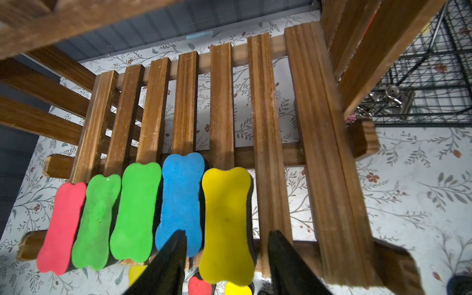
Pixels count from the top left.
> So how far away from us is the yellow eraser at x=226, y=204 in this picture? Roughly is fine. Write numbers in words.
twelve centimetres
